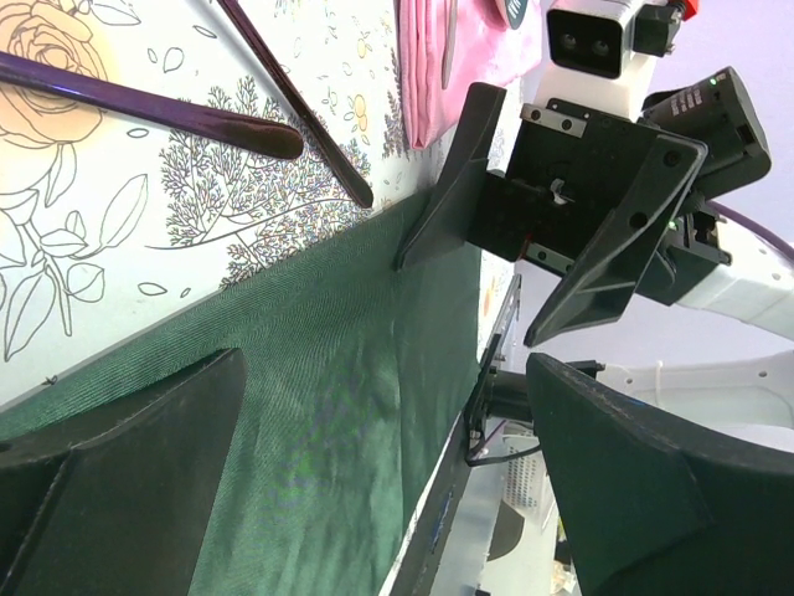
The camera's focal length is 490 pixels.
(1) Report fingertip-to-cloth at (494, 55) range.
Solution: 34.7 centimetres
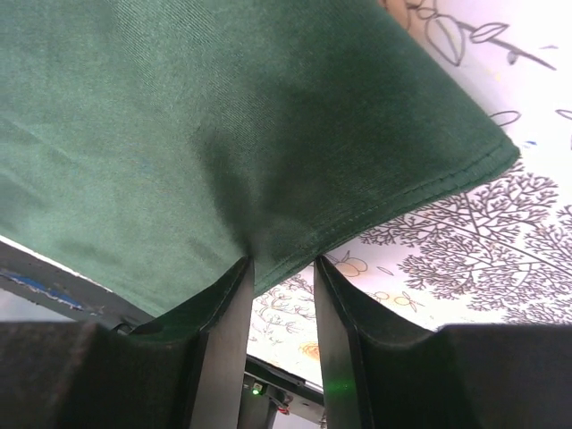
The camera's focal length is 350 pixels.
(2) Report fingertip-to-cloth at (183, 138) range.
Solution: 6.5 centimetres
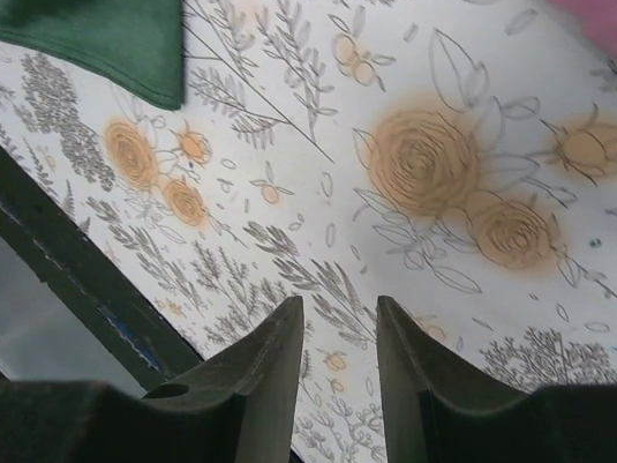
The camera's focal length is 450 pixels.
(3) Report fingertip-to-cloth at (107, 19) range.
Solution: 17.2 centimetres
